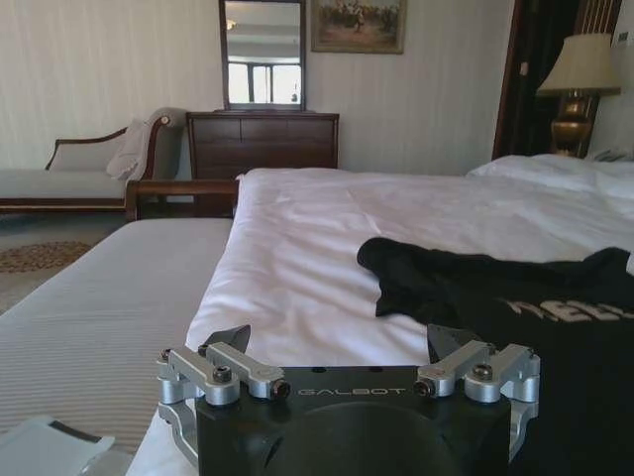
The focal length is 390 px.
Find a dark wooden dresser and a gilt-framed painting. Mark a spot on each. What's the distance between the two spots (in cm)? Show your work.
Dark wooden dresser: at (232, 143), depth: about 299.7 cm
Gilt-framed painting: at (347, 25), depth: about 324.5 cm
Gap across the image: about 138.5 cm
Depth gap = 324.5 - 299.7 = 24.8 cm
Distance = sqrt(gap across the image^2 + depth gap^2) = sqrt(138.5^2 + 24.8^2) = 140.7 cm
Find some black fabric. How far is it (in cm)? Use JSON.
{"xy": [567, 309], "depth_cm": 47.8}
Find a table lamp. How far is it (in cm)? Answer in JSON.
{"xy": [581, 74], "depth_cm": 218.8}
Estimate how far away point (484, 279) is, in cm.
56.1
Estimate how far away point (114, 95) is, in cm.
325.6
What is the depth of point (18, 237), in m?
2.77
